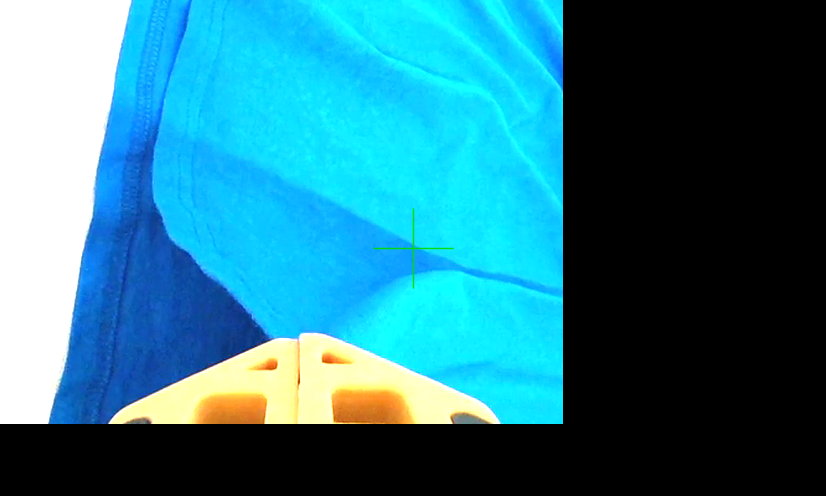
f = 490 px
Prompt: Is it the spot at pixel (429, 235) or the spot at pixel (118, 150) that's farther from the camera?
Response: the spot at pixel (429, 235)

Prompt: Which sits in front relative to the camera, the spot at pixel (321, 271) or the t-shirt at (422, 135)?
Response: the spot at pixel (321, 271)

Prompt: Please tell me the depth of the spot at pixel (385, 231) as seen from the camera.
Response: 27.5 cm

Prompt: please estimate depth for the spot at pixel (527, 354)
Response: 32.2 cm

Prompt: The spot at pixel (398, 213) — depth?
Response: 28.2 cm

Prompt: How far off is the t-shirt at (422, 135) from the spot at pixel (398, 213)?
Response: 5.5 cm

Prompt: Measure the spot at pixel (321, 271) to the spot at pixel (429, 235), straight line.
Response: 8.2 cm

